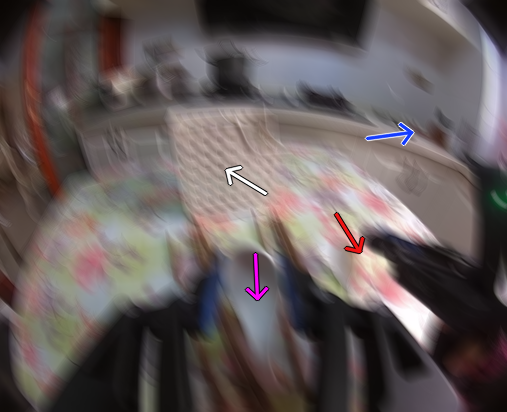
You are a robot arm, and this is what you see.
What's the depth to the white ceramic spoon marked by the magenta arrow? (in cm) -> 10.5 centimetres
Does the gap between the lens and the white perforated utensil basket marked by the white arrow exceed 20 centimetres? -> yep
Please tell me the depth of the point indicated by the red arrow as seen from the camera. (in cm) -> 25.4 centimetres
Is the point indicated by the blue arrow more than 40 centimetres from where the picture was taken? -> yep
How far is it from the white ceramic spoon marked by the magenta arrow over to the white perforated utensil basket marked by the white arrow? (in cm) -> 18.3 centimetres
